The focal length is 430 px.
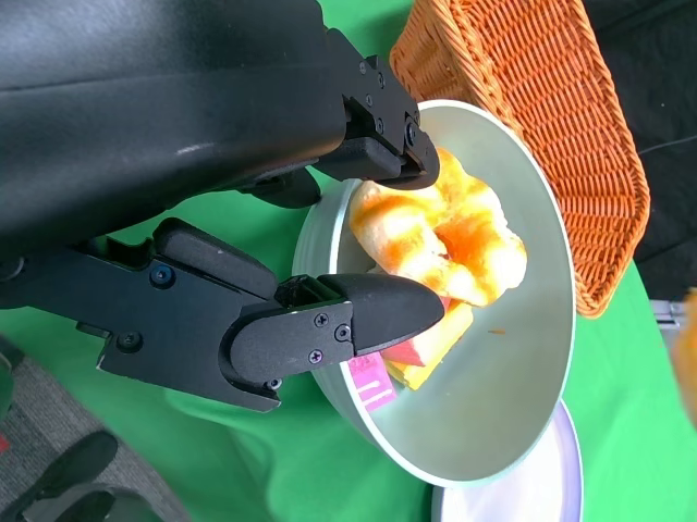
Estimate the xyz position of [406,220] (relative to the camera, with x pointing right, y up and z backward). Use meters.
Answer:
(0.026, 0.021, -0.216)

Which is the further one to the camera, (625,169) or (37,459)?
(37,459)

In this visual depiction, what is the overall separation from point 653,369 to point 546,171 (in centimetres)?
36.8

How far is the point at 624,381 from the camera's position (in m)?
0.532

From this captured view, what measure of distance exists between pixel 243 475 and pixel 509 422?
0.165m

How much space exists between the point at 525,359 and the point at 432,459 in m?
0.110

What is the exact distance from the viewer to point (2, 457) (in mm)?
648

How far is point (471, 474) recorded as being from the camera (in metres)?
0.223

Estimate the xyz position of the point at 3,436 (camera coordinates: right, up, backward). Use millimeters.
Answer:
(-548, -272, -654)

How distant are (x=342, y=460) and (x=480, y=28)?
0.406m

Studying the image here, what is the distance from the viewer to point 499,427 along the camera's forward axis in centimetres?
26.4

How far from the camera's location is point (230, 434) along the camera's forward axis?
0.239 metres

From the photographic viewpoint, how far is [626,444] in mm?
521

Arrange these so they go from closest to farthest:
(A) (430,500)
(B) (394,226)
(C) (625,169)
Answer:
1. (B) (394,226)
2. (A) (430,500)
3. (C) (625,169)

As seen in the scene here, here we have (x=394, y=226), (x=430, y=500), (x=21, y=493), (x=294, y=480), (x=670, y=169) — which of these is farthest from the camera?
(x=670, y=169)

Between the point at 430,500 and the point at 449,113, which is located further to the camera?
the point at 430,500

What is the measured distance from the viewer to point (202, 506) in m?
0.228

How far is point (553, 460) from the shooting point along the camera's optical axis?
1.275 ft

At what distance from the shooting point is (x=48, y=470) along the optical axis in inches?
26.51

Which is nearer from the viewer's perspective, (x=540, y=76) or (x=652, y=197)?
(x=540, y=76)

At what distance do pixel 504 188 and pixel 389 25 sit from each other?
6.49 inches

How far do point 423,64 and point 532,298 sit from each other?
7.66 inches

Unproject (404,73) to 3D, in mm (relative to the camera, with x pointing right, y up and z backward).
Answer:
(38, 150, -336)
